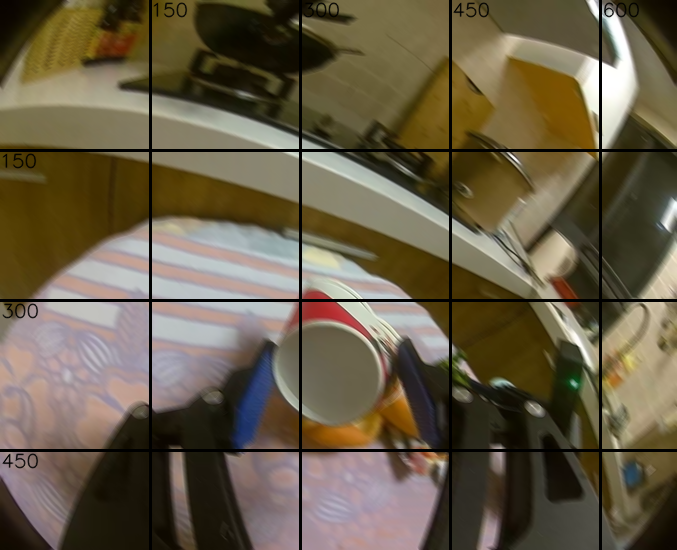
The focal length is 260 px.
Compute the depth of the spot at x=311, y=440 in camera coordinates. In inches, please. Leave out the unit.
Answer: 6.5
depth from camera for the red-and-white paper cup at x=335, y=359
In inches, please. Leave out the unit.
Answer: 3.9
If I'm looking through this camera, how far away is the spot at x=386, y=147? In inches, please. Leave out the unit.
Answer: 14.8
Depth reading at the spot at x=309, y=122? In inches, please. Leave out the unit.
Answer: 14.0
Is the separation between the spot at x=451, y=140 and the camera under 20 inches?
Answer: no
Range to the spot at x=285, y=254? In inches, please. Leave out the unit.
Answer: 11.4
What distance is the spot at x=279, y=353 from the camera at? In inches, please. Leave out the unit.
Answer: 4.1
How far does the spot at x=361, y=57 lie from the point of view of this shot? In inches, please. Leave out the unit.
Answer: 22.3
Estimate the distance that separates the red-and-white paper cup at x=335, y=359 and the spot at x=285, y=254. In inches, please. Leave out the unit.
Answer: 8.2
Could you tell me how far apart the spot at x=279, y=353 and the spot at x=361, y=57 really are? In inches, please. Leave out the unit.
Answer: 33.4
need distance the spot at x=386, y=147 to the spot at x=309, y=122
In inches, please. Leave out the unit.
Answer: 5.1
